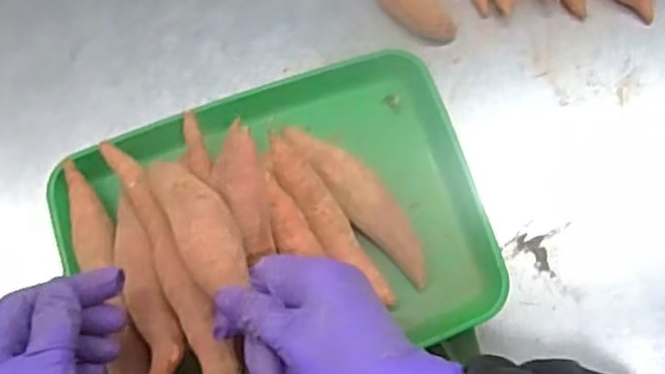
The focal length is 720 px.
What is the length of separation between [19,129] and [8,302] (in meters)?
0.328

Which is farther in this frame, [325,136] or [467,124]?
[467,124]

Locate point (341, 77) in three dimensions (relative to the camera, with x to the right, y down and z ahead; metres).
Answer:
(0.010, -0.084, 0.563)

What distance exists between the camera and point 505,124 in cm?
64.7

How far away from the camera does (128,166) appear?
535mm

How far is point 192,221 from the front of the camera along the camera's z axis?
1.441 feet

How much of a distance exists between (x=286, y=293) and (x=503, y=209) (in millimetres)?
280

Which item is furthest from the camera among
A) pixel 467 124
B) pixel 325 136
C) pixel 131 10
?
pixel 131 10

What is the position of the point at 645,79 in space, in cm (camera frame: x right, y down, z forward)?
(29.1, -10.0, 63.7)

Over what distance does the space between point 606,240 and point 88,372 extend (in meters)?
0.417

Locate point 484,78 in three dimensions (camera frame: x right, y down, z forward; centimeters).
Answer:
(14.4, -10.1, 66.2)

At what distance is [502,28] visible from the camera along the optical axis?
670 mm

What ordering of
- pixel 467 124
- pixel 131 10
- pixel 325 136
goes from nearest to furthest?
pixel 325 136 < pixel 467 124 < pixel 131 10

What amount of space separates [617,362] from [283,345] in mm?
328

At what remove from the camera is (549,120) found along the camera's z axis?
0.641 metres

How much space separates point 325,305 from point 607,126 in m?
0.374

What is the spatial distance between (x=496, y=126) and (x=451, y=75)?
0.215ft

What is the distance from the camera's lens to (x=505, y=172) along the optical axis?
63.5 centimetres

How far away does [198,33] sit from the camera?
0.713 meters

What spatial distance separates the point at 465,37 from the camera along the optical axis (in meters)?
0.674

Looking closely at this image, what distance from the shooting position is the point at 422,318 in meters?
0.509

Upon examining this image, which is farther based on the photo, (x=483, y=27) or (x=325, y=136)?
(x=483, y=27)
